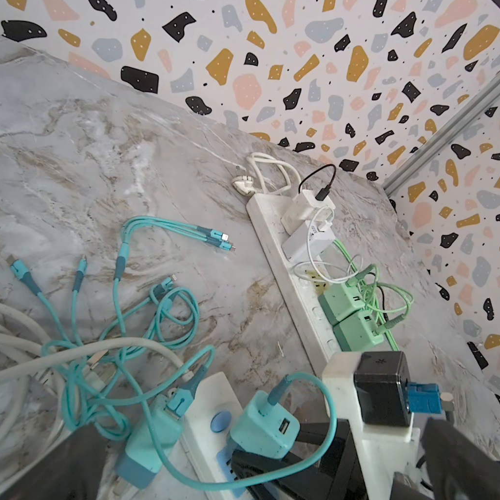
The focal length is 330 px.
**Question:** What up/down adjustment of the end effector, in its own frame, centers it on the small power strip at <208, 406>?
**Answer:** down 5.7 in

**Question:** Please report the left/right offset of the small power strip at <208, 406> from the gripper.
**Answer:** left 1.9 in

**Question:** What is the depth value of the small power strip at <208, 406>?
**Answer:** 10.9 in

